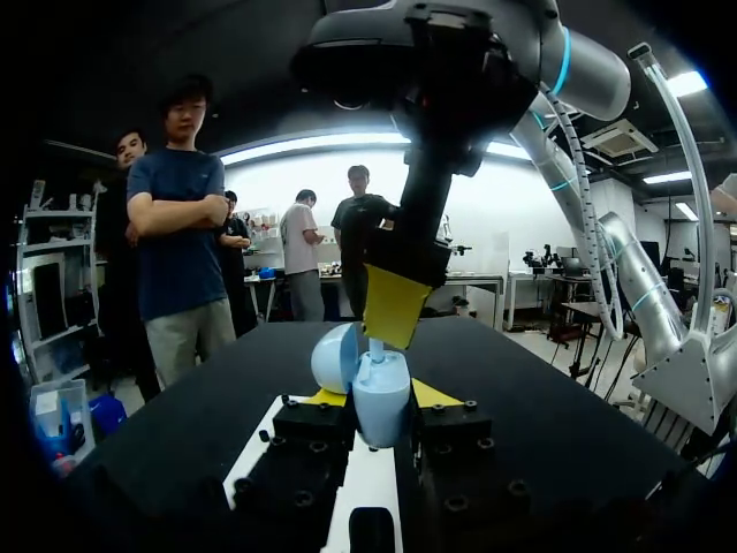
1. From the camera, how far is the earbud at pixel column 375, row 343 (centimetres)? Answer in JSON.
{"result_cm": 11}
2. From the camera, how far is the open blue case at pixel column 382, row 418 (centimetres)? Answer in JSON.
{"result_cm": 9}
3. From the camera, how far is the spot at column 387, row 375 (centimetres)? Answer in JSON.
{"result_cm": 10}
